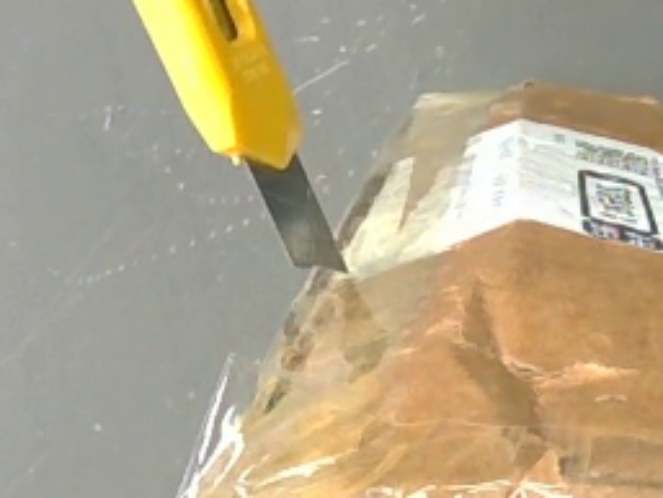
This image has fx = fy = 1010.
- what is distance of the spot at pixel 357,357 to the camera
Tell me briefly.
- Depth: 4.8 inches.
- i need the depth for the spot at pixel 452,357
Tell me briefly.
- Depth: 4.6 inches.
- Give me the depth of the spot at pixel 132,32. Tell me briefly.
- I'd estimate 22.4 inches.
